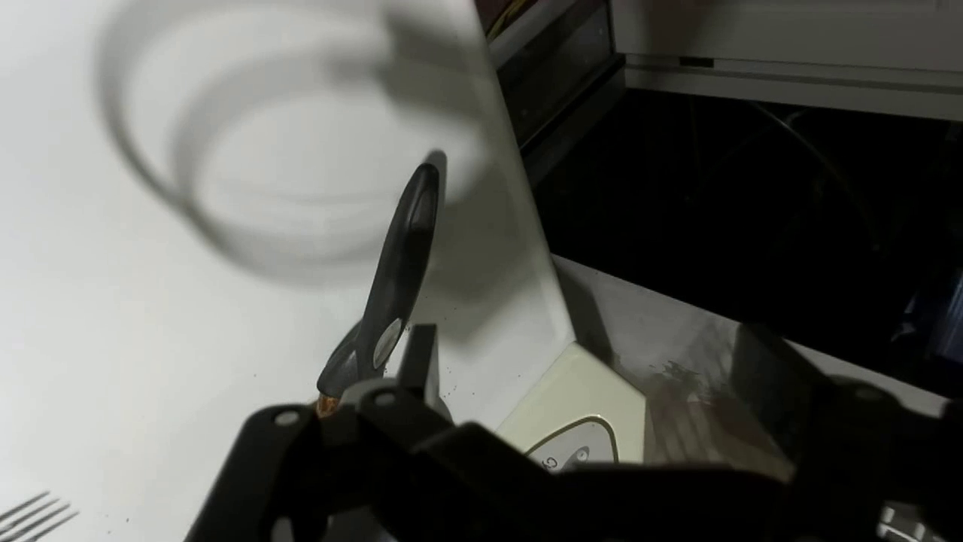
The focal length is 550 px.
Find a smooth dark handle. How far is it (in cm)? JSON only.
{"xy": [406, 251], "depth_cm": 29.1}
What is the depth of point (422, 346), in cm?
13.8
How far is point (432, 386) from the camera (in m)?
0.137
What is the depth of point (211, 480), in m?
0.322
